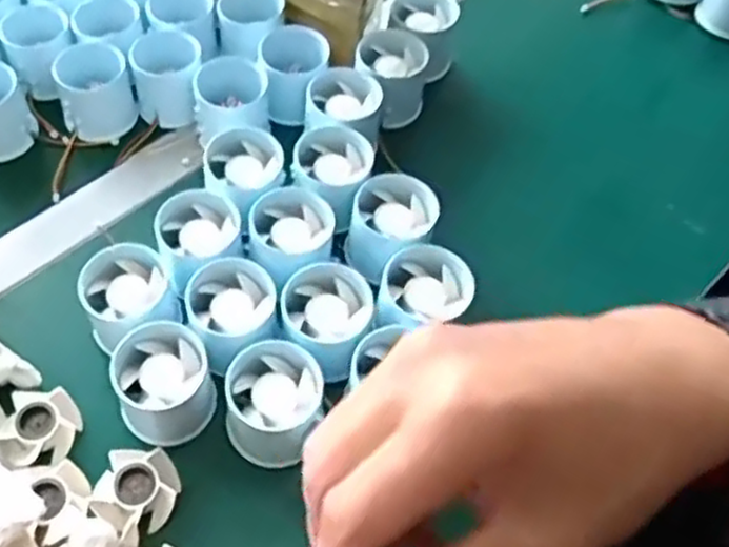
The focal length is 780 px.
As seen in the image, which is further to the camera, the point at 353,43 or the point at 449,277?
the point at 353,43

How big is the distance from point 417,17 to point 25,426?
0.410 m

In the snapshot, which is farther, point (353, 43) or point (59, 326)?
point (353, 43)

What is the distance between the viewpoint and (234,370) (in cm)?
42.5

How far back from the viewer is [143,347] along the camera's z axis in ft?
1.399

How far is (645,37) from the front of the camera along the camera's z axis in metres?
0.688

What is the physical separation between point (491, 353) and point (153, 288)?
0.262 m

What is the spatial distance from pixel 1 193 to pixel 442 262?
35.1cm

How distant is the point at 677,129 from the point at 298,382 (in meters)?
0.445

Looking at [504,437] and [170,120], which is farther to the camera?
[170,120]

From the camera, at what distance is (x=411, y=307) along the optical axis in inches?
18.09

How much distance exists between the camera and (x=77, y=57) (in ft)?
1.778

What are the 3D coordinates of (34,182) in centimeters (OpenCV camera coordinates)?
(-26.1, -7.1, 58.4)

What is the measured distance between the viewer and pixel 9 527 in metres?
0.359

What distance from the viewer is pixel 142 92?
56.4 centimetres

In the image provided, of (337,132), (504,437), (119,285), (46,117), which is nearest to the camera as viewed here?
(504,437)

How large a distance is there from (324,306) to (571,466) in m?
0.239

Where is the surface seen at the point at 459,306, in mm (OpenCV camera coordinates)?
(54, 19, 462)

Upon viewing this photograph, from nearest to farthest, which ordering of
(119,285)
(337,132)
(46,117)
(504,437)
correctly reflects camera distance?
(504,437) → (119,285) → (337,132) → (46,117)

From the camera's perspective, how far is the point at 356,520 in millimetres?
223

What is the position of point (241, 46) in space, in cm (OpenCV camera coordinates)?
(-9.6, -17.6, 58.7)

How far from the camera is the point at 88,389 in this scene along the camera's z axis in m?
0.463

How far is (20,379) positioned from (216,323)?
12.1 centimetres
